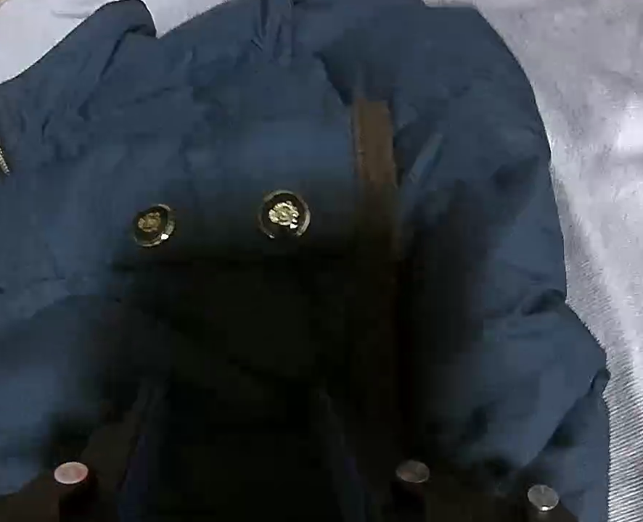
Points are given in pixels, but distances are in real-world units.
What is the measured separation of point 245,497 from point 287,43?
0.599 feet

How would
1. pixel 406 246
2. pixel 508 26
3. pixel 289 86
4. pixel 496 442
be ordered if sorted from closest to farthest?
pixel 496 442, pixel 406 246, pixel 289 86, pixel 508 26

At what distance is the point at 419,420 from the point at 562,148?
5.28 inches

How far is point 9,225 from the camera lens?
15.2 cm

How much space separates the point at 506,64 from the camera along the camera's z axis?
0.14 meters

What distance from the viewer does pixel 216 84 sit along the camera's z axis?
197 mm

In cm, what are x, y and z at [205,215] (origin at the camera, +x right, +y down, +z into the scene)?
(-3.5, -1.4, 13.1)

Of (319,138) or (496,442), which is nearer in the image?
(496,442)

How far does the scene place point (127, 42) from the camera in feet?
0.78

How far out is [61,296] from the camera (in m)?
0.14

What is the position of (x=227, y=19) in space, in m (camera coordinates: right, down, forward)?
(-0.044, -0.128, 0.207)

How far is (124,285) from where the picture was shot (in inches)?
5.16

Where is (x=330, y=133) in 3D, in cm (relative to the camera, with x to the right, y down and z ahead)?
(0.4, -3.8, 13.1)

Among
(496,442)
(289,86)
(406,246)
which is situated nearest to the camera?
(496,442)

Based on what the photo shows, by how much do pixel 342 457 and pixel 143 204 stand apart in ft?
0.33

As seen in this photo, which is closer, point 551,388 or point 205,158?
point 551,388

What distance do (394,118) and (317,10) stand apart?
0.09 metres

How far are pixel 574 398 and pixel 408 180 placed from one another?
74 millimetres

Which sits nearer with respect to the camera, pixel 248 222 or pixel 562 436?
pixel 562 436

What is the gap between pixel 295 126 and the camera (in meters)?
0.13

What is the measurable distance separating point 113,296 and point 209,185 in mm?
47

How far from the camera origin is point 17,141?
0.22m

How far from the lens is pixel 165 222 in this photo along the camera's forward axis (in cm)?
13.4
